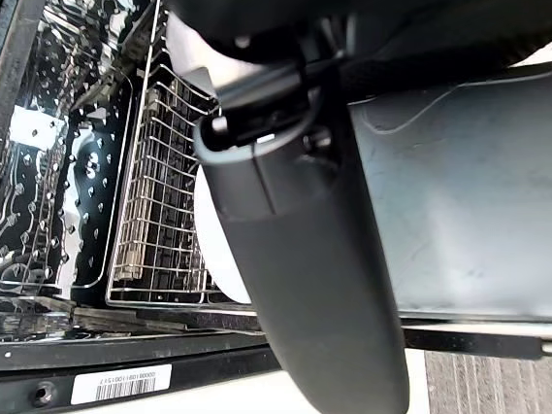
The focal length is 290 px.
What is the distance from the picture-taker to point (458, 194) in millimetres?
97

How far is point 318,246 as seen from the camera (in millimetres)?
57

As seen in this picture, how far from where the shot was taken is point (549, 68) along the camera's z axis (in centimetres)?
9.1

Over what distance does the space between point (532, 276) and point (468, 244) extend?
0.063 feet

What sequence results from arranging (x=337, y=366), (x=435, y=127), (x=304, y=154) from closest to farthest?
(x=304, y=154) → (x=337, y=366) → (x=435, y=127)

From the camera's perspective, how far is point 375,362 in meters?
0.07

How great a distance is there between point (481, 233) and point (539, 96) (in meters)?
0.04

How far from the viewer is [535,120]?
0.292 ft

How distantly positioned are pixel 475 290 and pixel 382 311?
5.0 cm

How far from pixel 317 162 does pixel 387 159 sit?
67 millimetres

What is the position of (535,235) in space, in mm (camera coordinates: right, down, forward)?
(79, 9, 88)

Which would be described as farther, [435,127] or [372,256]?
[435,127]

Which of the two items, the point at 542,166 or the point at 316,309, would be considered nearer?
the point at 316,309

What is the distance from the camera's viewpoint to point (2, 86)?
208 millimetres

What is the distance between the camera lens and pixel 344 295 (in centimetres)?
6.2

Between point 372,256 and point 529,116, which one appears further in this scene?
point 529,116

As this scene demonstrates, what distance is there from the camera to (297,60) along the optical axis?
0.05m

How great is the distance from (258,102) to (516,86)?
8.9cm

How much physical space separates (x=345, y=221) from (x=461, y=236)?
0.06 m

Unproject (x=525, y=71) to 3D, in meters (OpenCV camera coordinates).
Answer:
(0.076, -0.041, 0.090)

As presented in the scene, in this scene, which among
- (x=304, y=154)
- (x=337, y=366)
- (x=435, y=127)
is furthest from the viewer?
(x=435, y=127)

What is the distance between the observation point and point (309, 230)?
0.183 feet

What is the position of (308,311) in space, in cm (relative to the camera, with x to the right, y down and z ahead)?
(0.7, 2.3, 6.4)
